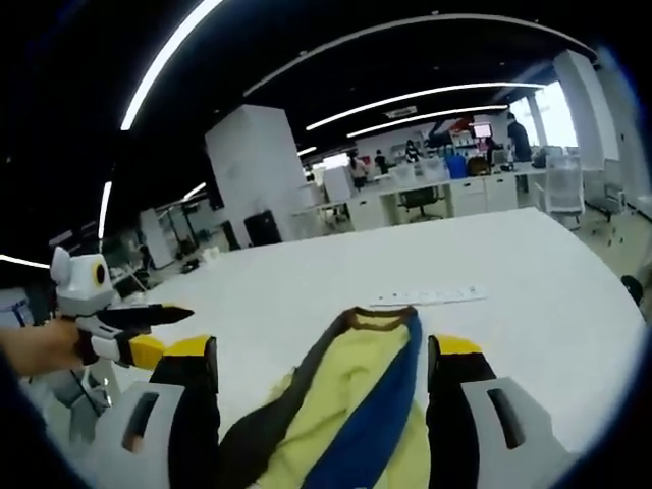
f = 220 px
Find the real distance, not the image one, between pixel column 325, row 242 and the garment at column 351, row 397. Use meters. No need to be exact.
0.87 meters
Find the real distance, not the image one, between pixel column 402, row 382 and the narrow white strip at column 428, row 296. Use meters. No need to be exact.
0.25 meters
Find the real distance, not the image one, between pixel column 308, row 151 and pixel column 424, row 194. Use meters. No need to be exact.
4.65 meters
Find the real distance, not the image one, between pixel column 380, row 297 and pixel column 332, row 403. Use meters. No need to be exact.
0.30 meters
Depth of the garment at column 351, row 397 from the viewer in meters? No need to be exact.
0.25 meters
